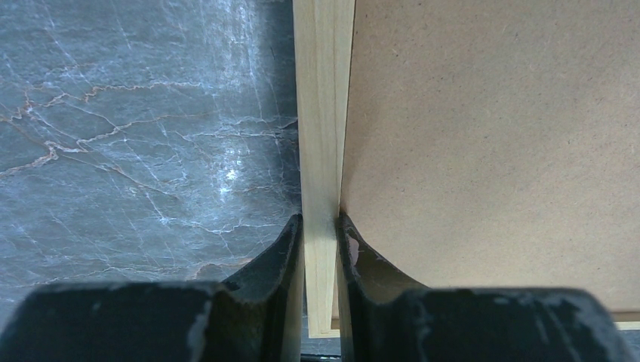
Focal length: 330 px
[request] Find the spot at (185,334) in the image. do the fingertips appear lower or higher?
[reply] In the image, the fingertips appear higher than the spot at (185,334).
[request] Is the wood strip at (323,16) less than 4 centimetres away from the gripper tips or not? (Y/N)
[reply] N.
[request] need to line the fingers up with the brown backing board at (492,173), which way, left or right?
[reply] Right.
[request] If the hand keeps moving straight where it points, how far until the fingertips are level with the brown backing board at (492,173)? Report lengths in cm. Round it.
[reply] 1 centimetre.
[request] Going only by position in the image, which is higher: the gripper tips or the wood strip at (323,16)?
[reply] In the image, the wood strip at (323,16) appears higher than the gripper tips.
